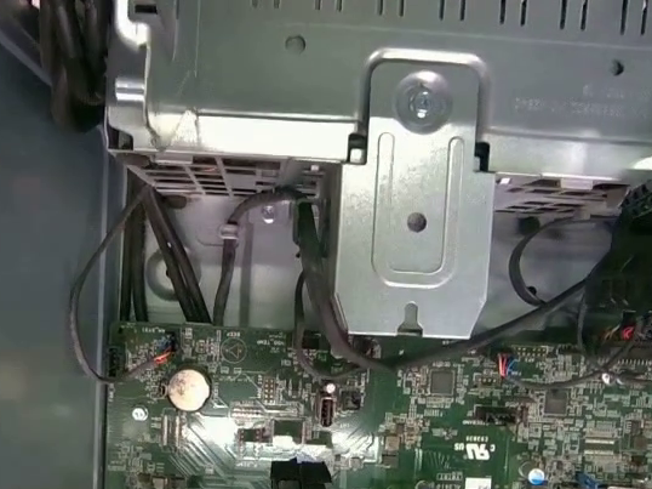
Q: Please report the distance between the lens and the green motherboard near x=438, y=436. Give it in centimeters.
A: ~23.9cm
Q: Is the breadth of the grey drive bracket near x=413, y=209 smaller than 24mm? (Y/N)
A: N
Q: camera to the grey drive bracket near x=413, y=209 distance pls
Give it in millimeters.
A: ~149mm
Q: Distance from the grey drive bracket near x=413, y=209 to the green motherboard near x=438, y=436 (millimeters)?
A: ~137mm
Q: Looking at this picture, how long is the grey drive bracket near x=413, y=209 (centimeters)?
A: ~8.6cm
